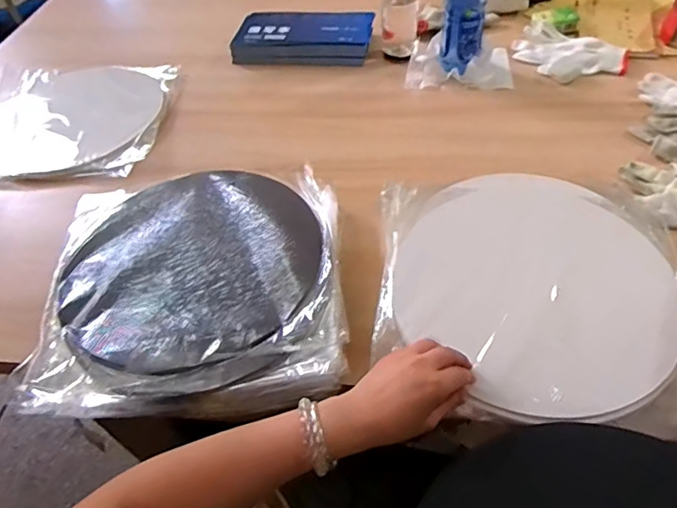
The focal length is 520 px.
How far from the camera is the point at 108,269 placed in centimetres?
60.3

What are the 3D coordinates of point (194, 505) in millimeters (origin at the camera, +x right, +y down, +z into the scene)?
(-110, 193, 401)

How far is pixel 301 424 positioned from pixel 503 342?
0.22 m

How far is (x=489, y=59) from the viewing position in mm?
883

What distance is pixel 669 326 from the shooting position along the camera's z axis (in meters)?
0.50

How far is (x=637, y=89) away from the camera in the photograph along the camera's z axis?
82.6 cm

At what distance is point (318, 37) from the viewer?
3.190 ft

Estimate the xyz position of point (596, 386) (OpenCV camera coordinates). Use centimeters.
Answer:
(24.0, 12.4, 47.2)

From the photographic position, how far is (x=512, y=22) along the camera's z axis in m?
1.01

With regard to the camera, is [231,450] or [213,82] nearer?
[231,450]

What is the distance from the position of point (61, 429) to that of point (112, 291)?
0.99 m

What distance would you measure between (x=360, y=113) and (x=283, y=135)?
0.456ft

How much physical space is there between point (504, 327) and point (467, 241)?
123 millimetres

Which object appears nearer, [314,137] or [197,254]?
[197,254]

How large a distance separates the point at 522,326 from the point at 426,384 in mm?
151

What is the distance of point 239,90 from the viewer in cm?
94.5

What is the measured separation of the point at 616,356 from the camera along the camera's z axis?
1.592ft

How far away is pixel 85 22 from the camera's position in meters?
1.21

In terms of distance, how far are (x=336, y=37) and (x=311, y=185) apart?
0.41 m

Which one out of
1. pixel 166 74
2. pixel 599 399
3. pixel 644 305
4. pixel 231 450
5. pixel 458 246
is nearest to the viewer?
pixel 231 450

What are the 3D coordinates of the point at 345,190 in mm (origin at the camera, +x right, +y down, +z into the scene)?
(10, -90, 732)

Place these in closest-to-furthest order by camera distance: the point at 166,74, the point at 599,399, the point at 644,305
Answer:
1. the point at 599,399
2. the point at 644,305
3. the point at 166,74

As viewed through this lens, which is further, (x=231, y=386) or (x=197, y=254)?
(x=197, y=254)
